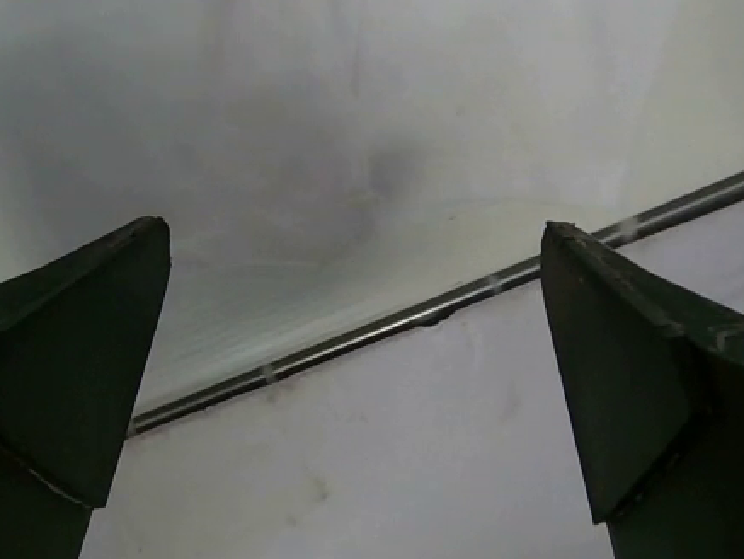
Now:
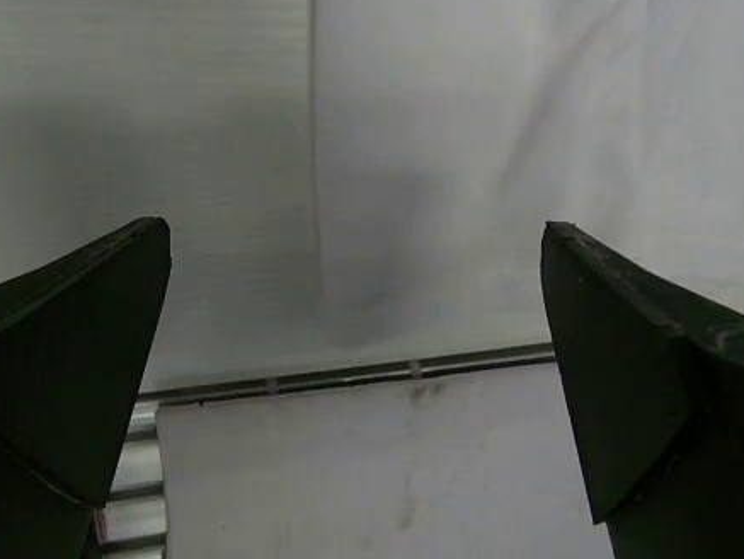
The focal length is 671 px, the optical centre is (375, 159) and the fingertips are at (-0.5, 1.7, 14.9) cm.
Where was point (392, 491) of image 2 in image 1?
[295, 478]
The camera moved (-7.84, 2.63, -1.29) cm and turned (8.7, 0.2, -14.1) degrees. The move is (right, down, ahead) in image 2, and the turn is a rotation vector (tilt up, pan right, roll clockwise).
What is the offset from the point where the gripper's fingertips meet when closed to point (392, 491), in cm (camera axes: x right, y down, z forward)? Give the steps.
In image 1: (295, 478)
Lens distortion: small
Without the rotation = (295, 478) rotated by (-8.7, -0.2, 14.1) degrees = (190, 580)
Parallax in x = 190 - 392 = -202 px
Pixels from centre = 190 - 375 = -185 px
Depth = (focal length · move right - pixels from centre · move ahead) / parallax = (671 · (-7.84) - (-185) · (-1.29)) / (-202) = (-5260.64 - 238.65) / (-202) = -5499.29 / (-202) = 27.2 cm
Right of the camera = (x - centre x) · depth / focal length = (392 - 375) · 27.2 / 671 = 0.7 cm
Down from the camera = (y - centre y) · depth / focal length = (491 - 159) · 27.2 / 671 = 13.5 cm
From the fingertips = (right, down, depth) - fingertips = (0.7, 13.5, 27.2) - (-0.5, 1.7, 14.9) = (1.2, 11.8, 12.3) cm
Between the fingers? no
